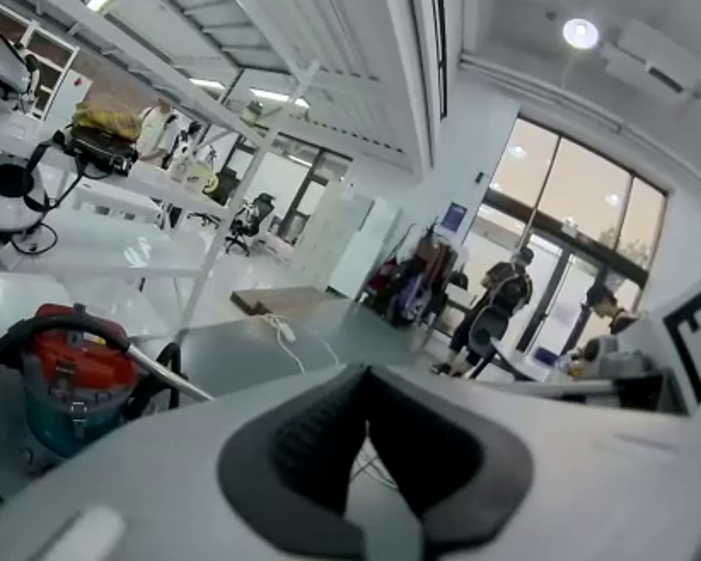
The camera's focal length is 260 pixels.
1. Would the point at x=432, y=179 be farther from the viewpoint than the point at x=280, y=357?
yes
2. Which is at a greater distance from the camera, the point at x=307, y=312 or the point at x=449, y=234?
the point at x=449, y=234
3. Is the separation between the point at x=341, y=285 and the camera under 6 ft?
no
4. What depth would a depth sensor at the camera report for the point at x=225, y=261?
11.6 ft
5. Give me the depth of the point at x=389, y=98.
8.0 ft
6. What is the true 3D distance from the point at x=280, y=357 to the point at x=389, y=98?
9.3 ft
